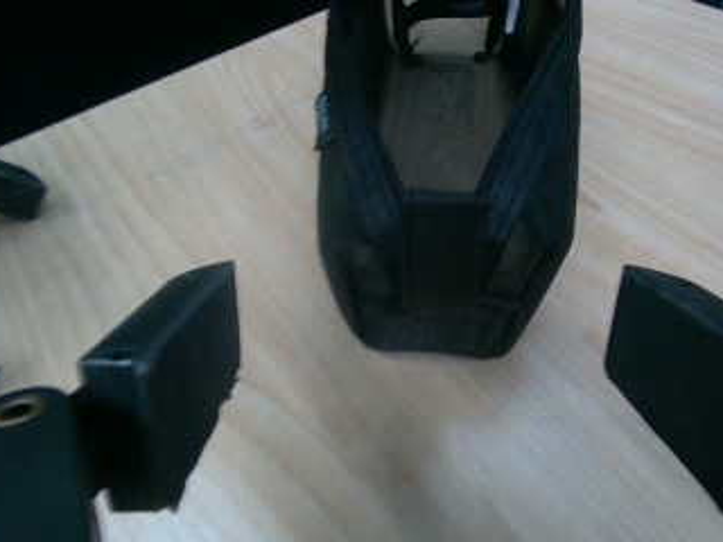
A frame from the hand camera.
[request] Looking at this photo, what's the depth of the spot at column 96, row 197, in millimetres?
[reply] About 238 millimetres from the camera.
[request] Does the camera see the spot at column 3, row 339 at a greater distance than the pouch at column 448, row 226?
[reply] Yes.
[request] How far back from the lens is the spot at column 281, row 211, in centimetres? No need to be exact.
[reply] About 22 centimetres from the camera.
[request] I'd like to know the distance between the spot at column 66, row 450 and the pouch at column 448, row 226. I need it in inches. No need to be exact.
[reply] 3 inches
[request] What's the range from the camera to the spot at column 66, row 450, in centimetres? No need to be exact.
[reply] Roughly 6 centimetres.
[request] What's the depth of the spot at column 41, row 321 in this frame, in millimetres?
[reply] Approximately 195 millimetres.
